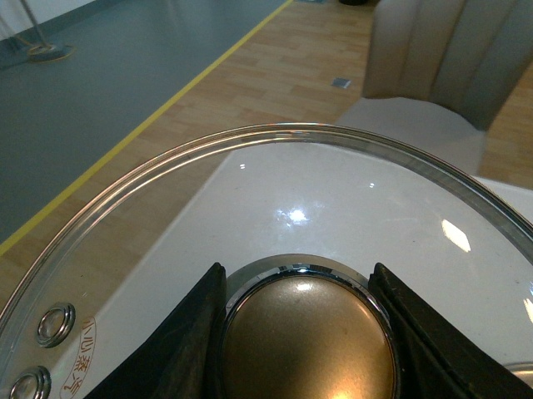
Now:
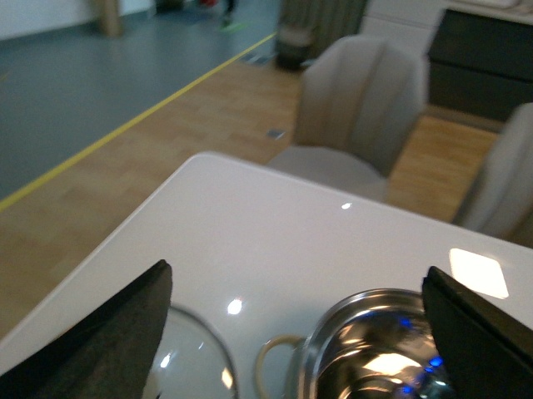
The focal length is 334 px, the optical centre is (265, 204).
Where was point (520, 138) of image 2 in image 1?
out of view
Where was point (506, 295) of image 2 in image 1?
out of view
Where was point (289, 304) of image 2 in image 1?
hidden
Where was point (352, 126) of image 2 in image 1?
[439, 69]
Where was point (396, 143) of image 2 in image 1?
[500, 86]
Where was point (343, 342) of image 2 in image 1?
out of view
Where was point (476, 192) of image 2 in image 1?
out of view
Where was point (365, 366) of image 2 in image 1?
out of view
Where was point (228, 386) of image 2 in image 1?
out of view
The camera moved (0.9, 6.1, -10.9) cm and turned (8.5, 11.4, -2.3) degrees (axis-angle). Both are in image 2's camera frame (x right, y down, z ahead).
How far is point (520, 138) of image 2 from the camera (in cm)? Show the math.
In image 1: out of view, so can't triangulate
Depth by eye ~ 91.5 cm
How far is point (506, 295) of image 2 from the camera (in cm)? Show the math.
In image 1: out of view, so can't triangulate
Depth by eye ~ 58.1 cm
